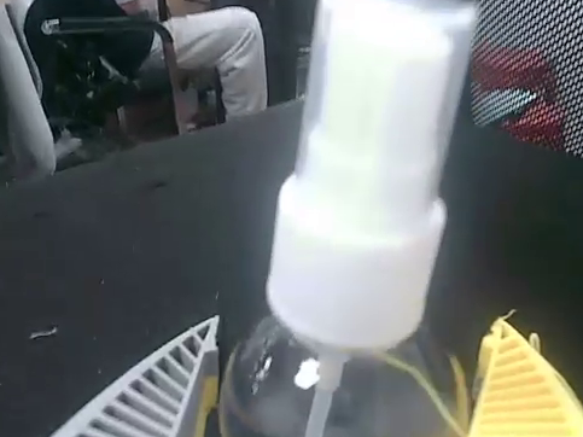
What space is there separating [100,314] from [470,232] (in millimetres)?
203

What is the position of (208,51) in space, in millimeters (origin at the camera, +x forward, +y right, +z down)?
(1279, -193, -386)

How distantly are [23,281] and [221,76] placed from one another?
1.134 m

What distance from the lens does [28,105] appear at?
3.486 ft

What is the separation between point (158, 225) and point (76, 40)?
99.9 centimetres

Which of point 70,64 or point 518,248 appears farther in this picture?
point 70,64

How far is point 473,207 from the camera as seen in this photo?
1.117 ft

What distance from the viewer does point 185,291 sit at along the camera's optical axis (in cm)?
26.0

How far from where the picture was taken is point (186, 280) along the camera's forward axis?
26.8 cm

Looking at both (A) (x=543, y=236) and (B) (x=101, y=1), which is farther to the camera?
(B) (x=101, y=1)

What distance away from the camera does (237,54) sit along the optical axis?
131.3 cm

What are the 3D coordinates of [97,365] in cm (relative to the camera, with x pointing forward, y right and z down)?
(21.8, -7.8, 5.9)

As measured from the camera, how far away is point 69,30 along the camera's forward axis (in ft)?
3.576

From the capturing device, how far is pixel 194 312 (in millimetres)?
248

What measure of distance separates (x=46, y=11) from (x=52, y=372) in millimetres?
1095

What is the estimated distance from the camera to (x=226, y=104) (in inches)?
54.36

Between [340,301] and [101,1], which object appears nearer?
[340,301]
